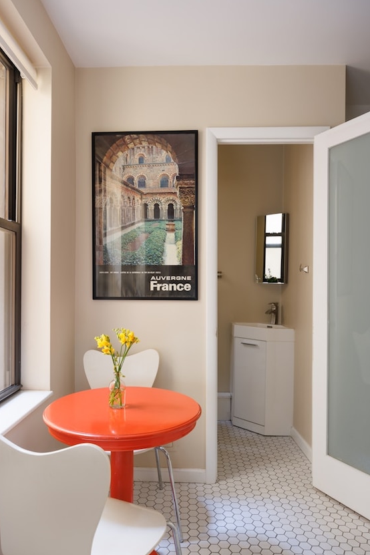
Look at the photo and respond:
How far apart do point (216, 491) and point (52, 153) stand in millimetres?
2227

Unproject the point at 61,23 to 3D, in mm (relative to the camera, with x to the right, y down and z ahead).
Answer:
(-676, -1393, 2418)

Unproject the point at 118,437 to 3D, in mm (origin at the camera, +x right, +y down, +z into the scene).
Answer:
(-240, 580, 1552)

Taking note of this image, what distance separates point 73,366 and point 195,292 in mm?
932

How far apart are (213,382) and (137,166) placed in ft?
4.89

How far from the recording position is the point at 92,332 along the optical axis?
2872 mm

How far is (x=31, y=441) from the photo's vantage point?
2.07 m

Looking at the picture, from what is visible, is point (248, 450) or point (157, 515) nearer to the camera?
point (157, 515)

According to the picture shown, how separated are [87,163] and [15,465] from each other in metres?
2.16

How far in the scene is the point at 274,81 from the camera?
9.44ft

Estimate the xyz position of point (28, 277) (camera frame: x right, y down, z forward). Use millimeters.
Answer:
(-835, 1, 2308)

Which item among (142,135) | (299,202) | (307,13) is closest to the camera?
(307,13)

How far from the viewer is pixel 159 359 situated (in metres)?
2.86

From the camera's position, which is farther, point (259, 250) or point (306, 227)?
point (259, 250)

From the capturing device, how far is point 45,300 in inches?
91.2

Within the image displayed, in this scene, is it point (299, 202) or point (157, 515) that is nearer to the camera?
point (157, 515)

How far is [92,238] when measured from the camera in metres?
2.87

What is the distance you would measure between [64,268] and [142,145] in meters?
0.95

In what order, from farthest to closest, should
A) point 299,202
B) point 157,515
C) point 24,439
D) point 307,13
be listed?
point 299,202 > point 307,13 > point 24,439 > point 157,515

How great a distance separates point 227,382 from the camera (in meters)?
4.14

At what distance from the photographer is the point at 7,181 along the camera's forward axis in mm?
2222

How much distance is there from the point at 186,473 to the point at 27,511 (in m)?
1.82

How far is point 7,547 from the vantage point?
4.12ft
